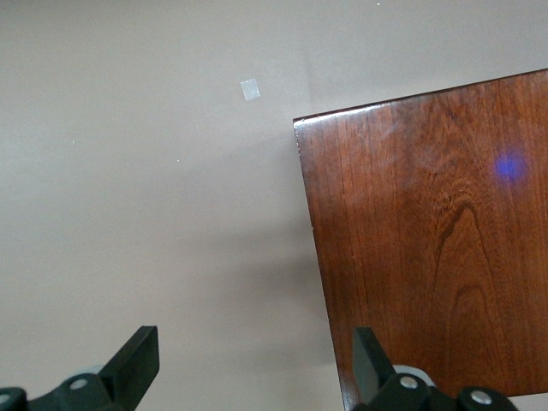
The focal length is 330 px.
Camera distance of the box lid at (427, 249)? I need it in cm. Answer in a sentence. In this image, the depth of the box lid at (427, 249) is roughly 34.2 cm.
Camera distance of the point at (332, 54)? I need it in cm. Answer in a sentence. In this image, the depth of the point at (332, 54) is roughly 50.9 cm.
Camera distance of the point at (59, 169)? I need it in cm. Answer in a sentence. In this image, the depth of the point at (59, 169) is roughly 57.1 cm.
Camera distance of the point at (503, 346)? I need it in cm. Answer in a sentence. In this image, the depth of the point at (503, 346) is roughly 35.7 cm.
Camera distance of the point at (279, 56)? I need it in cm. Answer in a sentence. In this image, the depth of the point at (279, 56) is roughly 51.5 cm.
Camera distance of the point at (139, 84)? I need it in cm. Answer in a sentence. In this image, the depth of the point at (139, 84) is roughly 53.6 cm.
